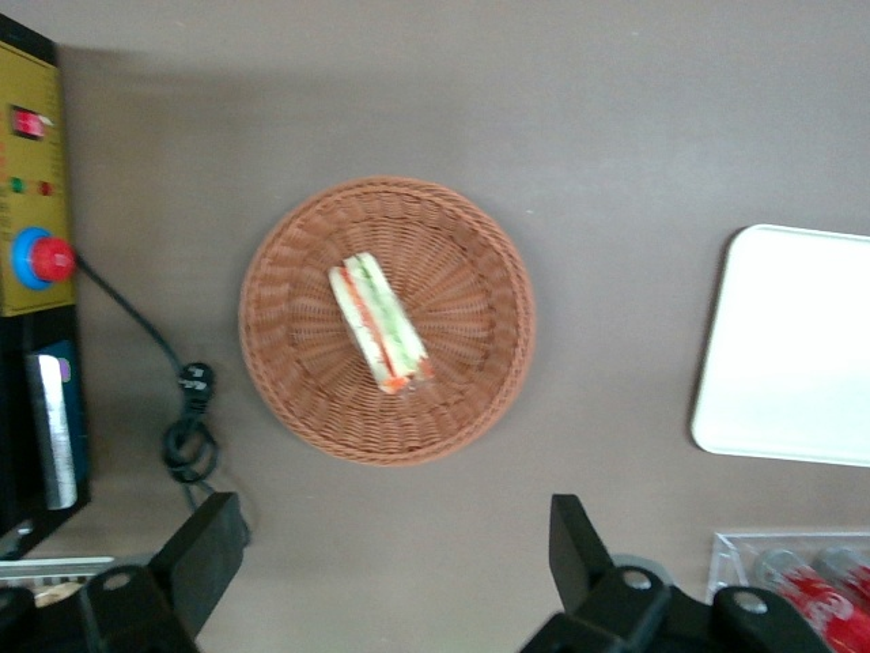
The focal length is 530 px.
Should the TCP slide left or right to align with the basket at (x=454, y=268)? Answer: Right.
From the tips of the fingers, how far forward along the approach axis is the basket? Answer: 42.0cm.
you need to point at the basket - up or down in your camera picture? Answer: Up.
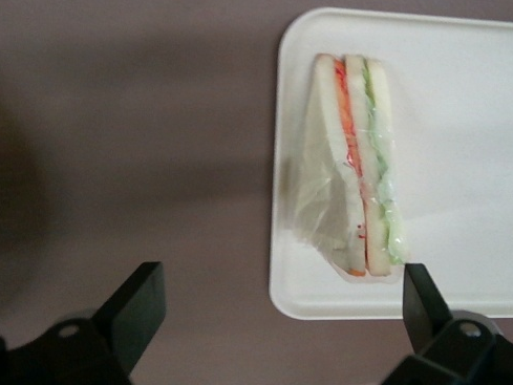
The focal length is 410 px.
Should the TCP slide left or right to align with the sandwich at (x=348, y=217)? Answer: Right.
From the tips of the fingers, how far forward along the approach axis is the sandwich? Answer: 6.5cm.
